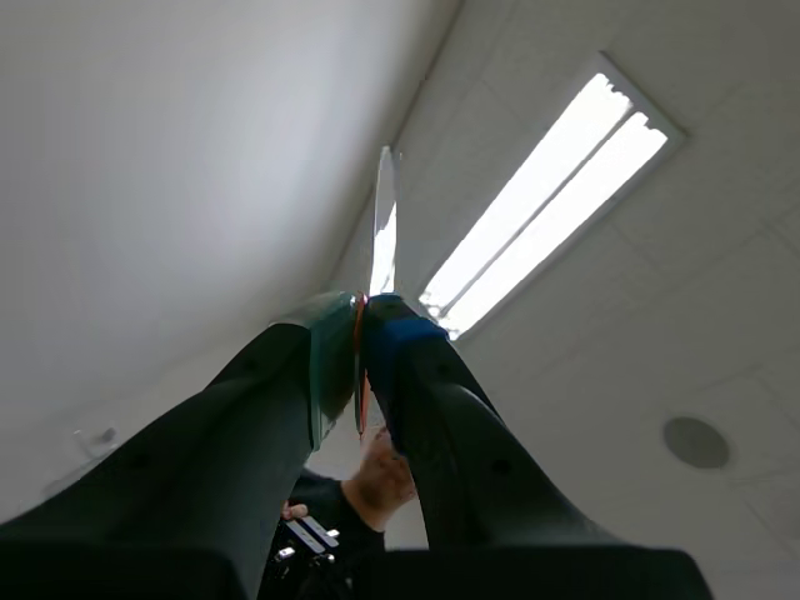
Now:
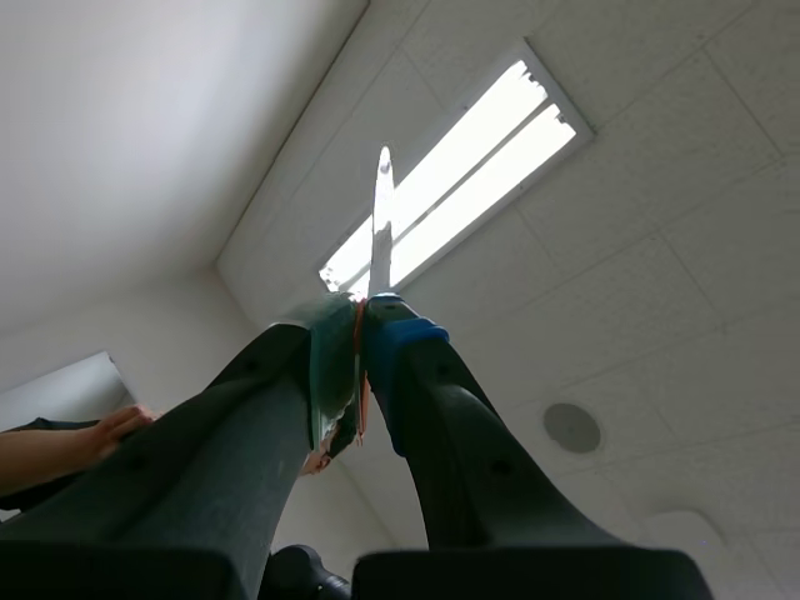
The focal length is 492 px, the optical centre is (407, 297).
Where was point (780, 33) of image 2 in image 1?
out of view
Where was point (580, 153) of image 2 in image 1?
[674, 157]
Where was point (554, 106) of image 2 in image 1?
[640, 114]
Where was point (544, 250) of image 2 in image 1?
[644, 259]
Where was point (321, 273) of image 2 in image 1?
[421, 298]
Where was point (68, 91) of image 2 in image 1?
[196, 170]
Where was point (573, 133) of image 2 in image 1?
[664, 138]
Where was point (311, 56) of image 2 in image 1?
[395, 102]
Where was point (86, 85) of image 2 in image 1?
[209, 162]
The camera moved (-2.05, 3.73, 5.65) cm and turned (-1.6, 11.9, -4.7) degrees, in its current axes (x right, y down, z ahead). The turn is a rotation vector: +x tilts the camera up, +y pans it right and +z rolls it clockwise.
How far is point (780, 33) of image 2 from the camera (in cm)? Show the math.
In image 1: out of view, so can't triangulate
Depth ≈ 107.3 cm
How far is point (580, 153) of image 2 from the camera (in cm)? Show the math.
In image 1: (674, 157)
Lens distortion: small
Corrected for the turn = (674, 157) rotated by (1.6, -11.9, 4.7) degrees = (565, 171)
Parallax in y = 171 − 153 = 18 px
Pixels from centre = 171 − 297 = -126 px
Depth = (focal length × move down − pixels from centre × move ahead) ÷ parallax = (492 × 3.73 − (-126) × 5.65) ÷ 18 = (1835.16 − (-711.9)) ÷ 18 = 2547.06 ÷ 18 = 141.5 cm
